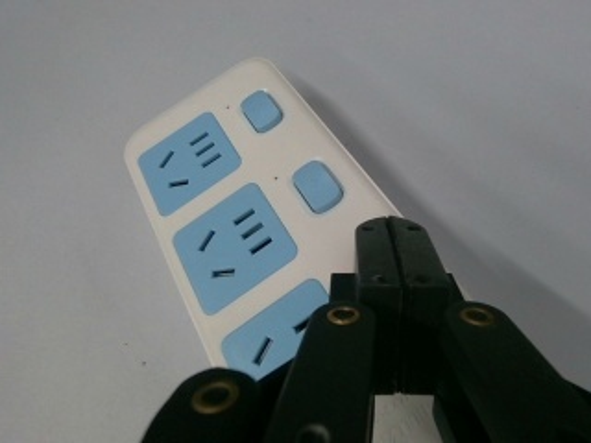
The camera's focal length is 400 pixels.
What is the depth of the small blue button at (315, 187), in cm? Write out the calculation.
Real span ≈ 1.2 cm
Endpoints: (302, 197), (333, 176)
Apparent span = sqrt((333 - 302)^2 + (197 - 176)^2) = 37 px
Distance = focal length * real span / apparent span = 400 * 1.2 / 37 = 13.0 cm
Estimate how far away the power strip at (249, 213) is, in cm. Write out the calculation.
Real span ≈ 7.0 cm
Endpoints: (174, 278), (337, 140)
Apparent span = sqrt((337 - 174)^2 + (278 - 140)^2) = 214 px
Distance = focal length * real span / apparent span = 400 * 7.0 / 214 = 13.1 cm
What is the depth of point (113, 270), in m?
0.17
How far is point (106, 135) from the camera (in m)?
0.21
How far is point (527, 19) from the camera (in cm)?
17.2
